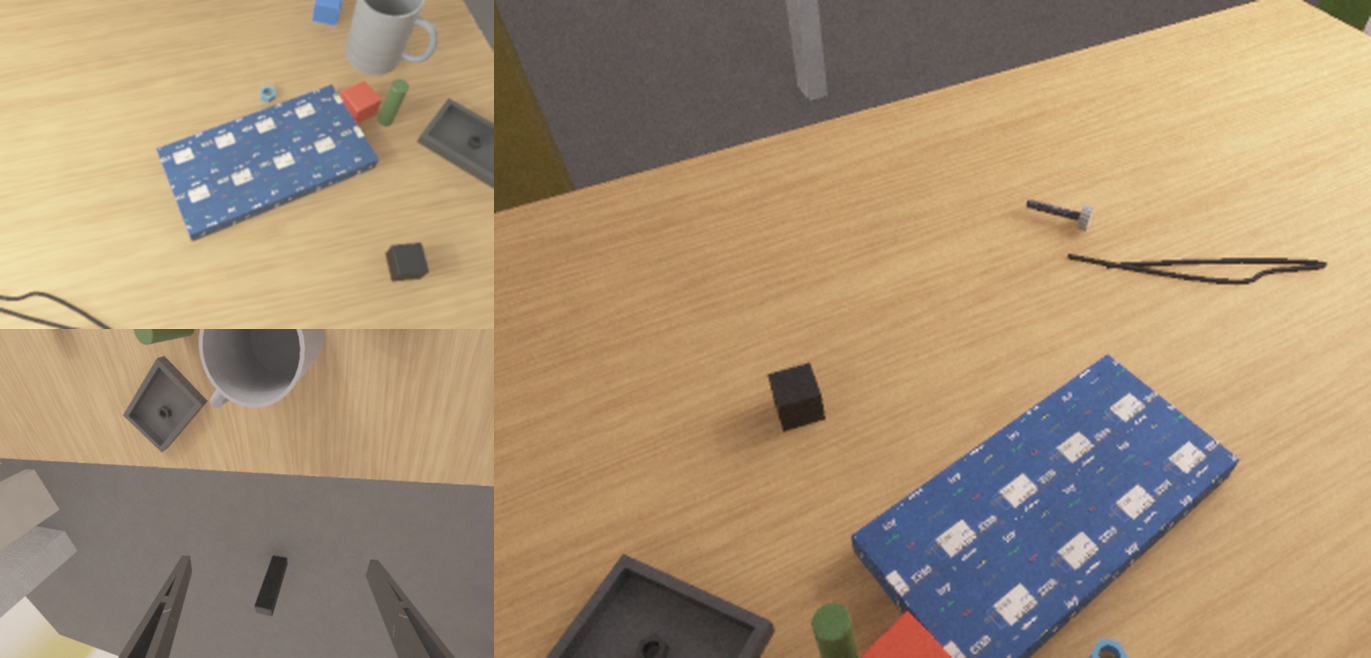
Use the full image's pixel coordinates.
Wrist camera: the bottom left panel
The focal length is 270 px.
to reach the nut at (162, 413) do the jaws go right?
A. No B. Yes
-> A. No
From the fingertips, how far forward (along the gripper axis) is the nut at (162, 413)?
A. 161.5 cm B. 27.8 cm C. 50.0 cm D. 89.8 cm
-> B. 27.8 cm
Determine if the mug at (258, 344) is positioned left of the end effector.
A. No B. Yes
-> B. Yes
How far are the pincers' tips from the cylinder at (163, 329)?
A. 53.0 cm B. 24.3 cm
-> B. 24.3 cm
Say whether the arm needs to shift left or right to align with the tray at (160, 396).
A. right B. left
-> B. left
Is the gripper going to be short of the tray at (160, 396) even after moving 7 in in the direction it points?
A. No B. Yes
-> B. Yes
